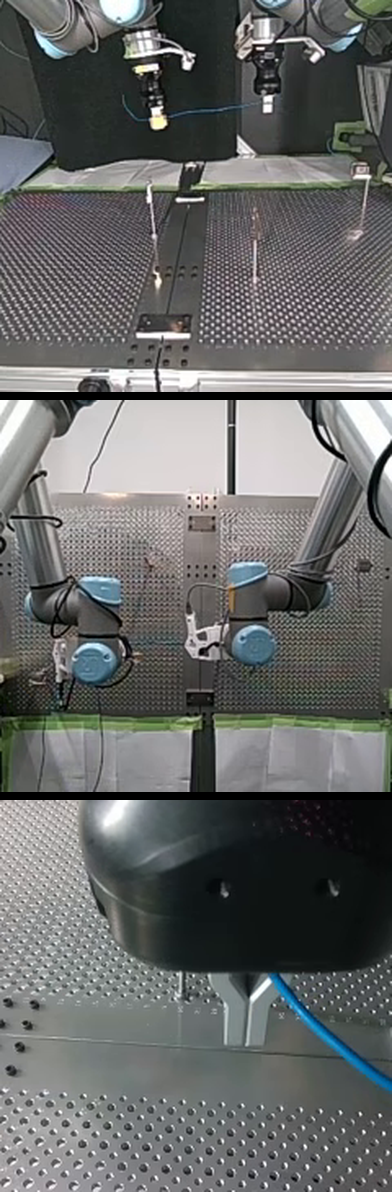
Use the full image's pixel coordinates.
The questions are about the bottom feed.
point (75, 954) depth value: 0.637 metres
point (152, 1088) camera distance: 0.510 metres
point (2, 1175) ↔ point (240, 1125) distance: 0.224 metres
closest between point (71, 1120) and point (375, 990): point (71, 1120)
